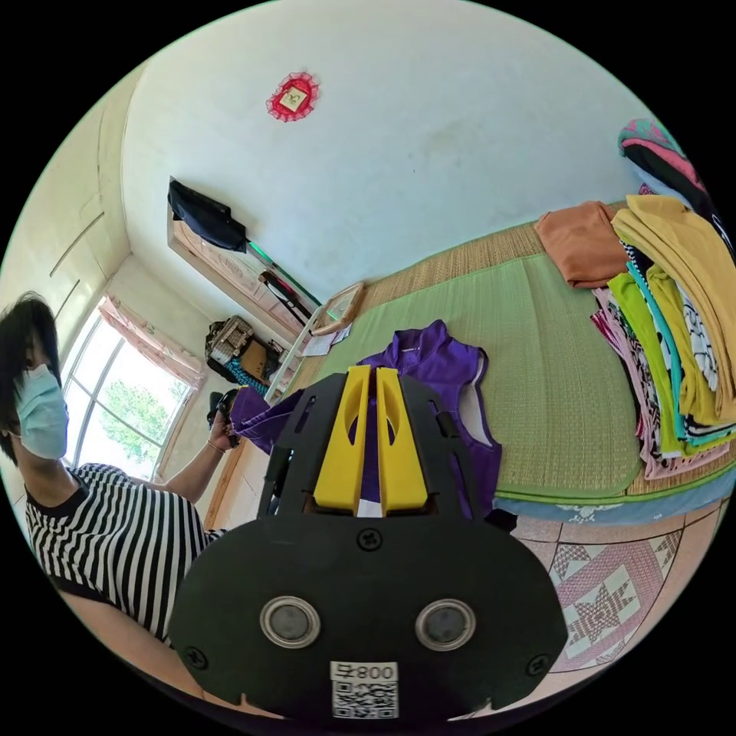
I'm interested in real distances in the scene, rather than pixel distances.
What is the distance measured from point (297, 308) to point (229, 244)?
816mm

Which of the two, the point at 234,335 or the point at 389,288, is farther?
the point at 234,335

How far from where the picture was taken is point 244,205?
110.1 cm

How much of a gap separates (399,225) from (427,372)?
0.887 m

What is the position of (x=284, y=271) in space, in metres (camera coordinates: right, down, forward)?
(-0.741, -0.872, 1.623)

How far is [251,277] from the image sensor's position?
6.101ft

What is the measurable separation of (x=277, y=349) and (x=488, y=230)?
296.7 cm

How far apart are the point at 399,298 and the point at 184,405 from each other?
12.648 feet

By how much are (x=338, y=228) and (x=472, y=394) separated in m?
1.229

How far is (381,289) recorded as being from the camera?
1310mm

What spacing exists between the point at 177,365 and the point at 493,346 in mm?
4014

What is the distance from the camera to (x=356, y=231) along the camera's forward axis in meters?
1.139

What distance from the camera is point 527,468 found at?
35.0 centimetres

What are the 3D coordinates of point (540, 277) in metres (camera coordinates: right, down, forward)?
(0.587, -0.332, 0.566)

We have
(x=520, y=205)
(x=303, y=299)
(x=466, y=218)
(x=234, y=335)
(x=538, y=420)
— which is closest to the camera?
(x=538, y=420)

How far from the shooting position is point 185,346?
2.738m

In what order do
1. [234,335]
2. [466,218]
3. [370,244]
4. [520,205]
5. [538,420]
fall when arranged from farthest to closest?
[234,335], [370,244], [466,218], [520,205], [538,420]

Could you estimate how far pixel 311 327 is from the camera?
5.239ft

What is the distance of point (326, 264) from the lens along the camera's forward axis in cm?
143.5

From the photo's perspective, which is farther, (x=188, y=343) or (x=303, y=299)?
(x=188, y=343)

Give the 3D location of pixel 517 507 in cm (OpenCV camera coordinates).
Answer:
(31.2, 28.6, 34.5)

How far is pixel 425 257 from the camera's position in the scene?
115.1 centimetres
